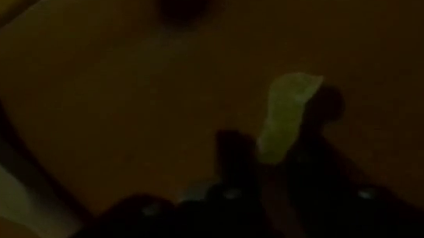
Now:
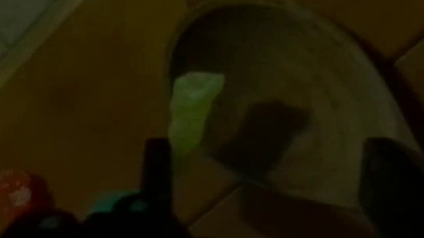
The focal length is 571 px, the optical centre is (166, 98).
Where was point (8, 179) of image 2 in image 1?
out of view
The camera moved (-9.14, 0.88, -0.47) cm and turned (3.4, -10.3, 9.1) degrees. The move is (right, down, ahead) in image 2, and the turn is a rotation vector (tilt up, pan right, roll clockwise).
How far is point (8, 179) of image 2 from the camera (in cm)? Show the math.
Match in image 1: out of view, so can't triangulate
Estimated depth ≈ 20.7 cm
